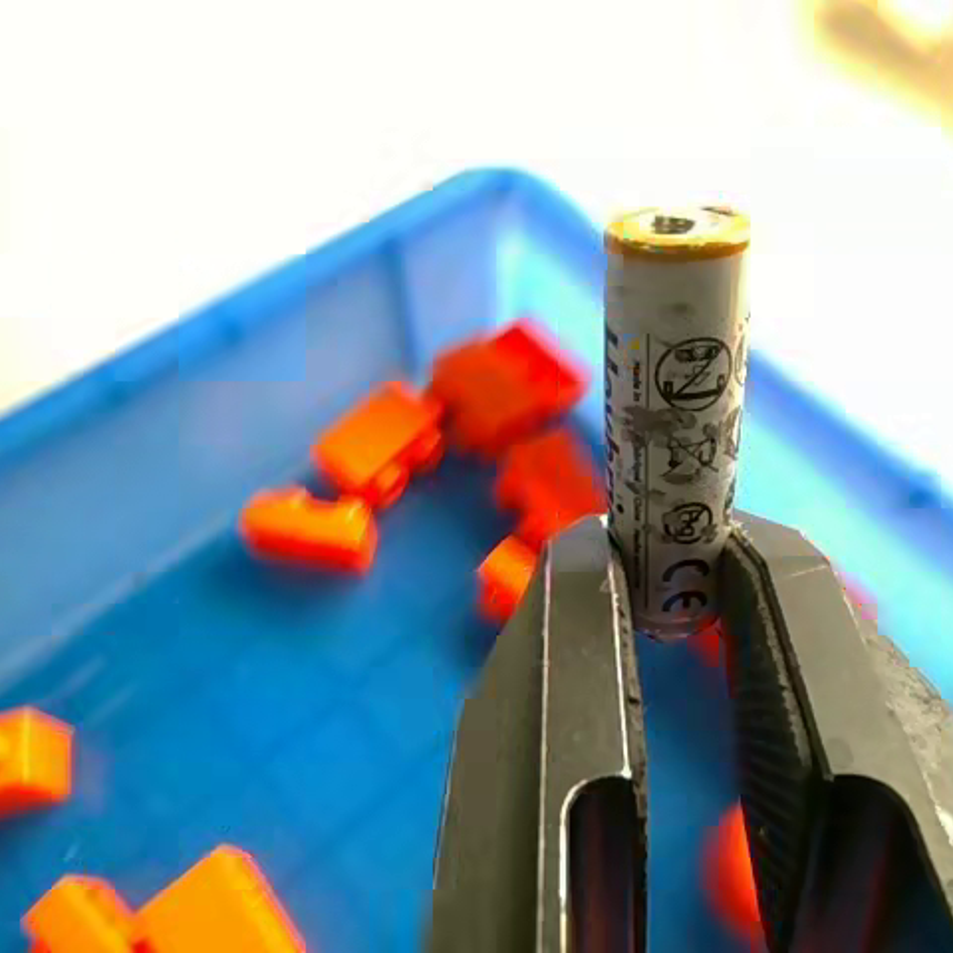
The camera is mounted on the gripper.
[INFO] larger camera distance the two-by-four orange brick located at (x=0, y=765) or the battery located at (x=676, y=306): two-by-four orange brick
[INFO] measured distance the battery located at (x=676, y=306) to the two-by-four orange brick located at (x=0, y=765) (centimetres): 17
